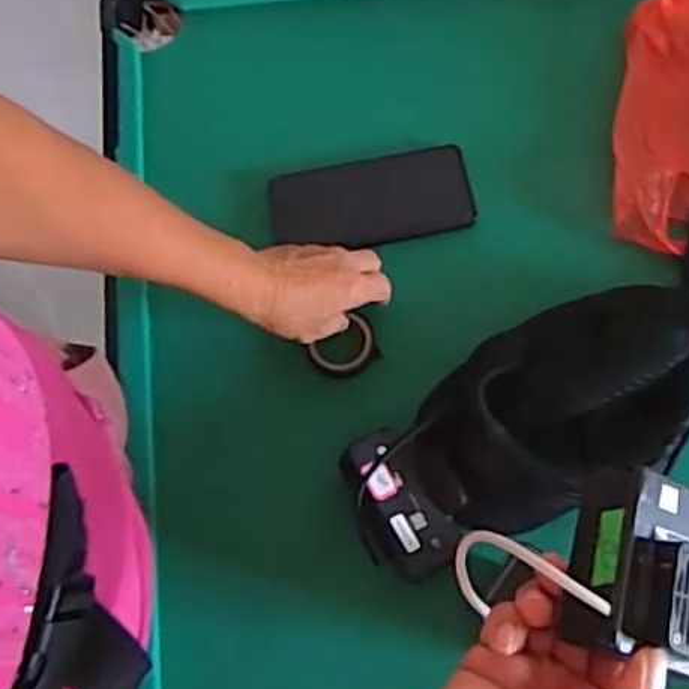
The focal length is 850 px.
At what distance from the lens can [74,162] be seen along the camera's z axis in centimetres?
43.3

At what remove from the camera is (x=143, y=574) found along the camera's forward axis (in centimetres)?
48.7

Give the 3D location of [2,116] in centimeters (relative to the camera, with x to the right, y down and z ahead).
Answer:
(-15.2, -10.5, 39.8)

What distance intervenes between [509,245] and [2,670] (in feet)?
1.592

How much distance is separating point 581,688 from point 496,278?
1.214 feet

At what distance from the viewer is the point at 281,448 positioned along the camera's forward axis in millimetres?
662

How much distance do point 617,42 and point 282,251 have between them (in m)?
0.370

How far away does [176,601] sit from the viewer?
0.634 m

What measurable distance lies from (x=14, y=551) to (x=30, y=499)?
18mm

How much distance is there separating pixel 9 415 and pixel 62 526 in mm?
67

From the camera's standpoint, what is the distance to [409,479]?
59.6 centimetres

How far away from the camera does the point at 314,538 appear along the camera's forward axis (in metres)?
0.636

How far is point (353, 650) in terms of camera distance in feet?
1.951

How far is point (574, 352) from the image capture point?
60.7 centimetres

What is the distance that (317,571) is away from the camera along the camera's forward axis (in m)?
0.627

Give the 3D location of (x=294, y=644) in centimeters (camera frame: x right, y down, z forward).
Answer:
(-2.9, 20.4, 60.6)

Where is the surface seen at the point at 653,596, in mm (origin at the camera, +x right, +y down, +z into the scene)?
(120, 96, 320)
